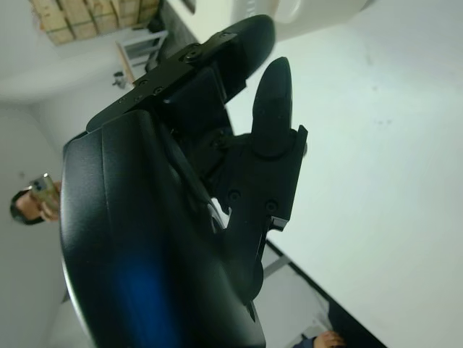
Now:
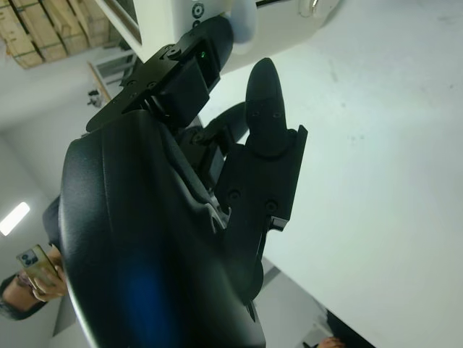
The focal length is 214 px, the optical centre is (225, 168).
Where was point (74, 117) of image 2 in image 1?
[99, 95]
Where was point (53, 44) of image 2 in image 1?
[84, 22]
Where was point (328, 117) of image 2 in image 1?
[357, 101]
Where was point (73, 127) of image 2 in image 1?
[97, 106]
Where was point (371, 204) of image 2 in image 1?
[390, 190]
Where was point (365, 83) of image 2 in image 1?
[399, 66]
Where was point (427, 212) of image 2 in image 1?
[446, 199]
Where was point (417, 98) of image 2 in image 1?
[448, 83]
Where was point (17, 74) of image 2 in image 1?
[49, 49]
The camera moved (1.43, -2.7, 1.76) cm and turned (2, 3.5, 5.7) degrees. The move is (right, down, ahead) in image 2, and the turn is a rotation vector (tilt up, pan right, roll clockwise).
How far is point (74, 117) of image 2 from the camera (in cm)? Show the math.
In image 1: (99, 95)
Lens distortion: small
Without the rotation = (99, 95) rotated by (-2, -3.5, -5.7) degrees = (76, 114)
Parallax in y = 114 − 117 = -3 px, too small to triangulate
Estimated depth ≈ 301.8 cm
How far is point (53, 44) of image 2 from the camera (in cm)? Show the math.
In image 1: (84, 22)
Lens distortion: small
Without the rotation = (84, 22) rotated by (-2, -3.5, -5.7) degrees = (54, 42)
Parallax in y = 42 − 44 = -2 px, too small to triangulate
Estimated depth ≈ 238.6 cm
